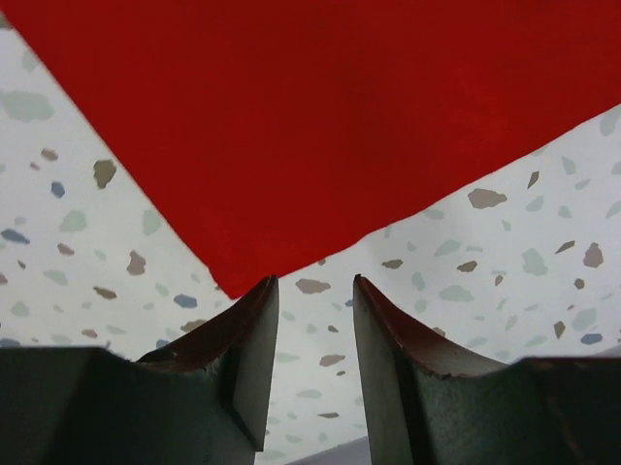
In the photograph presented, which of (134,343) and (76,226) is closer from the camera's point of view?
(76,226)

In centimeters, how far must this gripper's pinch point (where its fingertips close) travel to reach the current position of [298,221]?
8.3

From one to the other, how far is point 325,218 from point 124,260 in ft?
0.430

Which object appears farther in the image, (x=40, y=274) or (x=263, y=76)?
(x=40, y=274)

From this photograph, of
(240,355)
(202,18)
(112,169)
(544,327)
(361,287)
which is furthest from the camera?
(544,327)

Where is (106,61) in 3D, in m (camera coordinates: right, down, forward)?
(-0.100, -0.084, 0.179)

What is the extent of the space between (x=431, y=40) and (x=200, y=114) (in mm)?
117

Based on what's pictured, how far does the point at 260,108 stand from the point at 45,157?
0.399 feet

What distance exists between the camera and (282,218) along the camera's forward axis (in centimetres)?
22.5

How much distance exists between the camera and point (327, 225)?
0.228 meters

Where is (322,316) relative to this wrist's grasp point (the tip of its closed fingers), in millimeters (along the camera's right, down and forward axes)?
(4, 37, 120)

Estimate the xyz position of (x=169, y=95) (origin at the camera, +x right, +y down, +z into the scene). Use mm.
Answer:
(-74, -71, 187)

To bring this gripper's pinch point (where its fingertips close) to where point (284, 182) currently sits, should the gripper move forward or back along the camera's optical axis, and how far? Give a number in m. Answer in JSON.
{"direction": "forward", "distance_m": 0.064}

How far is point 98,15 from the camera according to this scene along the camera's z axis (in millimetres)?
168

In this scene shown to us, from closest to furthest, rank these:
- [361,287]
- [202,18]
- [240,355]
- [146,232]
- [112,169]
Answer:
1. [240,355]
2. [361,287]
3. [202,18]
4. [112,169]
5. [146,232]

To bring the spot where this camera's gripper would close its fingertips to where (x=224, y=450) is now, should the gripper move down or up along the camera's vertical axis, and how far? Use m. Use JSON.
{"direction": "down", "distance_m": 0.022}

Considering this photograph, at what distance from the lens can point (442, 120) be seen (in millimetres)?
194

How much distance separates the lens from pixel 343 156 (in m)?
0.205

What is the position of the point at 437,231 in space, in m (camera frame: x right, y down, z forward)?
(0.072, -0.005, 0.231)

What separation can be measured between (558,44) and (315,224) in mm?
149

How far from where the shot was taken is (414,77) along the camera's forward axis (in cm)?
18.3

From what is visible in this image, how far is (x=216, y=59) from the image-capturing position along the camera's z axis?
7.04 inches

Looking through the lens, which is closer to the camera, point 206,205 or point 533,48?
point 533,48

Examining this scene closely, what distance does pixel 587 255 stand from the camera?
242mm

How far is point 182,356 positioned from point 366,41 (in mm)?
160

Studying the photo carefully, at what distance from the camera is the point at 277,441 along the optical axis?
1.164 ft
